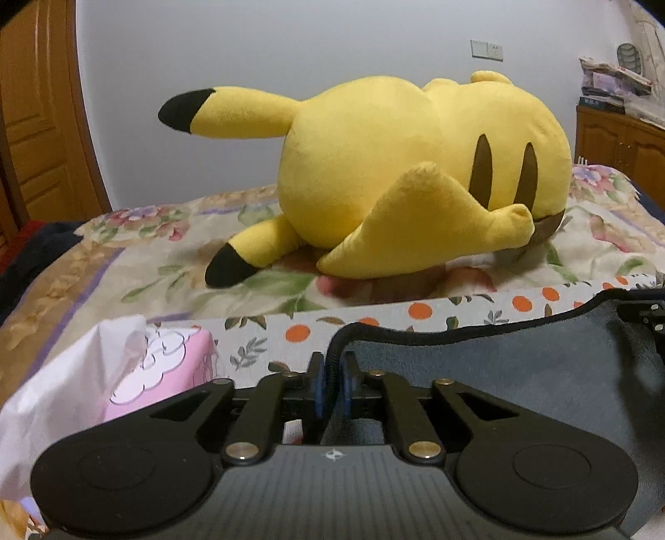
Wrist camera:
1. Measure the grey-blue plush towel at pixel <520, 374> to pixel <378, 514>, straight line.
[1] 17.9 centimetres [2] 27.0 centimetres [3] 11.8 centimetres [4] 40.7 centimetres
[1] 17.9 centimetres
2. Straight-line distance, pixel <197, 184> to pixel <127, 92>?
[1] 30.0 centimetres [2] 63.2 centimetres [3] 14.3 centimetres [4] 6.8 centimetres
[2] 63.2 centimetres
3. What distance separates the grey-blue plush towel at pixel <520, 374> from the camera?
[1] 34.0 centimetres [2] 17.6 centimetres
[2] 17.6 centimetres
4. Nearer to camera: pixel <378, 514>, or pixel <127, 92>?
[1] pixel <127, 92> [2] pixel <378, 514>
[2] pixel <378, 514>
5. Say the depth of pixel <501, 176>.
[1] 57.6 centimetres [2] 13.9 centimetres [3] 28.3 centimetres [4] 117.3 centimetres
[3] 28.3 centimetres
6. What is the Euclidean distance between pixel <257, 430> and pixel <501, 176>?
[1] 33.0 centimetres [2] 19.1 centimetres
[1] 33.0 centimetres
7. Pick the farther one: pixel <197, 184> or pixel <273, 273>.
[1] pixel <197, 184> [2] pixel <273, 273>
[1] pixel <197, 184>
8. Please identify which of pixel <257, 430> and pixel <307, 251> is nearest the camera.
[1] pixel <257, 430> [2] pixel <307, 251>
[1] pixel <257, 430>
